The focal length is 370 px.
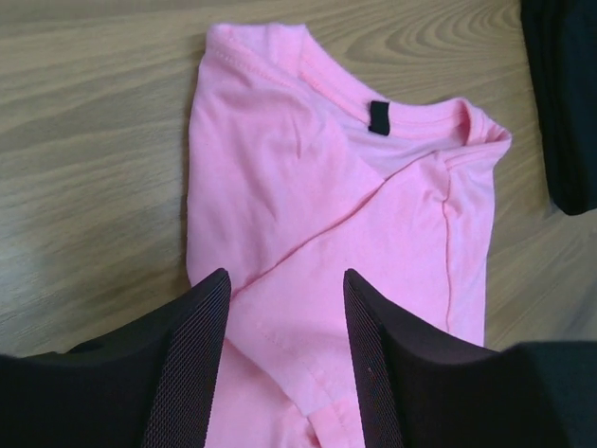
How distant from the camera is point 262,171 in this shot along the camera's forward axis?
0.192 m

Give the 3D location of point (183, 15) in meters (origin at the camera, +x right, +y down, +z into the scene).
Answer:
(-0.055, -0.100, 0.178)

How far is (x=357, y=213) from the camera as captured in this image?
0.226 metres

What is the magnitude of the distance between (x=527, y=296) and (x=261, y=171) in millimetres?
299

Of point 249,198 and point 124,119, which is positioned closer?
point 124,119

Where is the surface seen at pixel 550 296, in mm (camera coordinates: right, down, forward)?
(255, 74, 369)

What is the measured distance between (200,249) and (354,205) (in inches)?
3.86

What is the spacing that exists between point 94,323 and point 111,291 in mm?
16

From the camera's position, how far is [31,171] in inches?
5.91

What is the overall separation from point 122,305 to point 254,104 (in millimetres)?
116

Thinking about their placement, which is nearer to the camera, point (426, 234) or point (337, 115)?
point (337, 115)

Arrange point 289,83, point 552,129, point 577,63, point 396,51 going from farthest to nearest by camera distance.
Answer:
point 552,129 → point 577,63 → point 396,51 → point 289,83

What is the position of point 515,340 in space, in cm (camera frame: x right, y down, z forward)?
(20.4, 10.9, 34.1)

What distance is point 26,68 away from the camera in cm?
14.8

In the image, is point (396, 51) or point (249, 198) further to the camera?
point (396, 51)

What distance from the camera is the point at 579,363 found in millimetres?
32

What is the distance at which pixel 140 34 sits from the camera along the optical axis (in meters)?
0.169

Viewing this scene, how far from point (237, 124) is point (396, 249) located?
13.2 cm

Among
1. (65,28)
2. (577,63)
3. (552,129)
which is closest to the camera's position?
(65,28)

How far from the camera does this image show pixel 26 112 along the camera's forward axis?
0.149 metres

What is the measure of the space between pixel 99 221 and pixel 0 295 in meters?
0.046

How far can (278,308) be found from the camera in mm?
204

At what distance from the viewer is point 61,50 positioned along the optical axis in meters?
0.154
